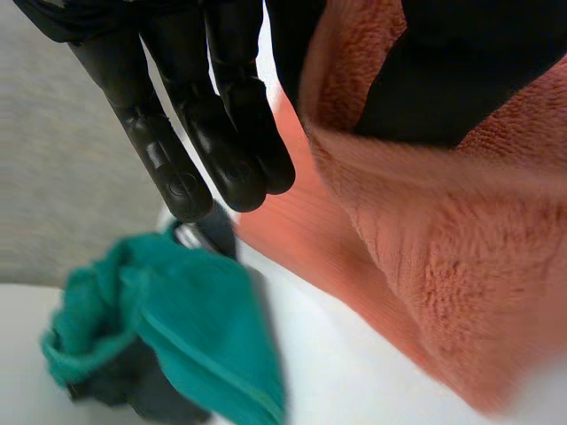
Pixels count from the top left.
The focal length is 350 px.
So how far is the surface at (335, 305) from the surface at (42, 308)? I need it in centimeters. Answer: Roughly 54.3 centimeters
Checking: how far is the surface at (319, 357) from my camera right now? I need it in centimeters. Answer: Roughly 24.0 centimeters
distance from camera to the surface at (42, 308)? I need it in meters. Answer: Roughly 0.560 meters
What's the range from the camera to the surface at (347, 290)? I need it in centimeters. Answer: Roughly 22.9 centimeters
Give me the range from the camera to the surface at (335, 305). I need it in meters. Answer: Roughly 0.240 meters
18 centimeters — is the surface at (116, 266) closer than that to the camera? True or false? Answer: False
